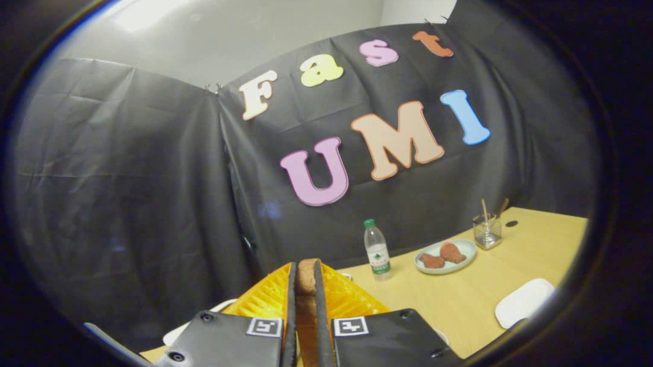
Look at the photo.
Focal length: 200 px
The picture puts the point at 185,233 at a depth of 64 cm.
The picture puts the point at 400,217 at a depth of 82 cm.
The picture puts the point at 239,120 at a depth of 107 cm.
